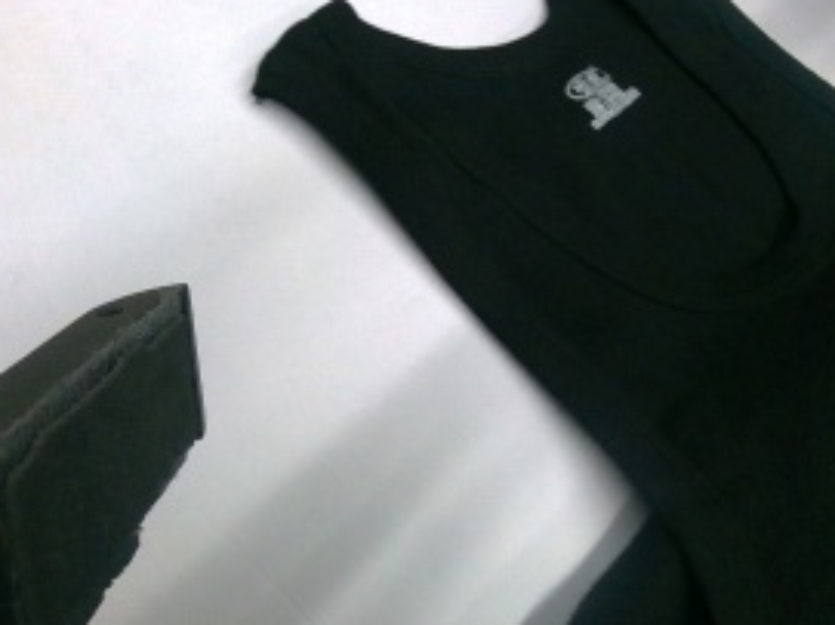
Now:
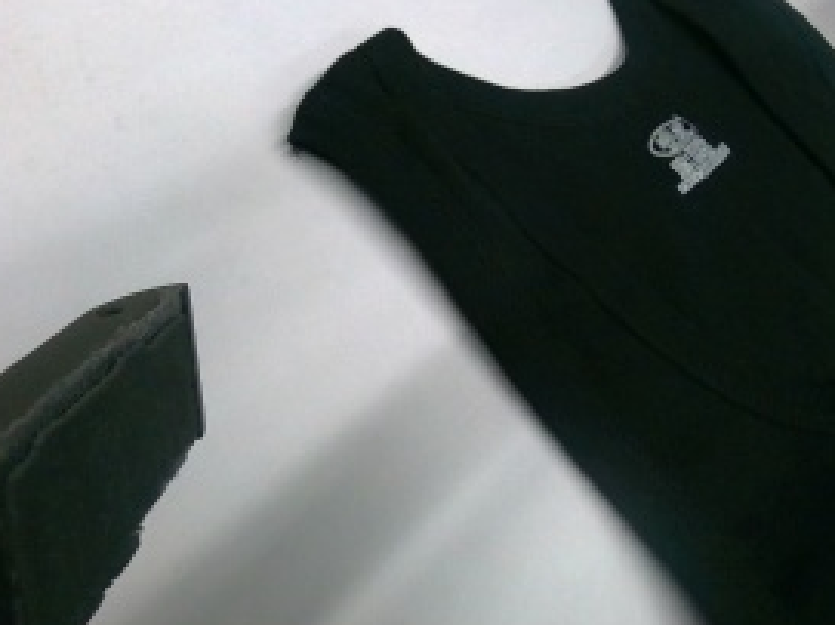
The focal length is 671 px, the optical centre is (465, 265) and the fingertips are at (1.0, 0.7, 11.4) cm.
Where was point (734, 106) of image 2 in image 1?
[644, 56]
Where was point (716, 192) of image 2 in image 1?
[625, 127]
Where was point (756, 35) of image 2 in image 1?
out of view
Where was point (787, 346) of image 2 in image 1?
[685, 248]
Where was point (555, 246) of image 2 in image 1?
[481, 172]
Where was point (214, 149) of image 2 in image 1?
[191, 100]
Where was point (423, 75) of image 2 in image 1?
[367, 38]
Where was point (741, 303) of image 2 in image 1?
[645, 215]
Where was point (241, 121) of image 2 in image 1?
[213, 78]
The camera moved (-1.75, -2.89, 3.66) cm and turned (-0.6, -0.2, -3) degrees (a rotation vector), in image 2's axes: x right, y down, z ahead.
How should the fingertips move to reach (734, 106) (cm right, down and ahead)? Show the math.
Match in image 1: (644, 56)
Lens distortion: small
With the camera's turn undone = (644, 56) rotated by (0.6, 0.2, 3) degrees = (658, 58)
Shift in x = 658 − 734 = -76 px
Pixels from centre = 658 − 465 = 193 px
Depth = (focal length × move right − pixels from centre × move ahead) ÷ shift = (671 × (-1.75) − 193 × 3.66) ÷ (-76) = (-1174.25 − 706.38) ÷ (-76) = -1880.63 ÷ (-76) = 24.7 cm
Right of the camera = (x − centre x) × depth ÷ focal length = (734 − 465) × 24.7 ÷ 671 = 9.9 cm
Down from the camera = (y − centre y) × depth ÷ focal length = (106 − 265) × 24.7 ÷ 671 = -5.9 cm
Offset = (right, down, depth) − fingertips = (9.9, -5.9, 24.7) − (1.0, 0.7, 11.4) = (8.9, -6.6, 13.3) cm
If I closed now, would that point be between the fingertips? no
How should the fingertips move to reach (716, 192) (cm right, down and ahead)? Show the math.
Match in image 1: (625, 127)
Lens distortion: small
With the camera's turn undone = (625, 127) rotated by (0.6, 0.2, 3) degrees = (635, 128)
Shift in x = 635 − 716 = -81 px
Pixels from centre = 635 − 465 = 170 px
Depth = (focal length × move right − pixels from centre × move ahead) ÷ shift = (671 × (-1.75) − 170 × 3.66) ÷ (-81) = (-1174.25 − 622.2) ÷ (-81) = -1796.45 ÷ (-81) = 22.2 cm
Right of the camera = (x − centre x) × depth ÷ focal length = (716 − 465) × 22.2 ÷ 671 = 8.3 cm
Down from the camera = (y − centre y) × depth ÷ focal length = (192 − 265) × 22.2 ÷ 671 = -2.4 cm
Offset = (right, down, depth) − fingertips = (8.3, -2.4, 22.2) − (1.0, 0.7, 11.4) = (7.3, -3.1, 10.8) cm
If I closed now, would that point be between the fingertips? no
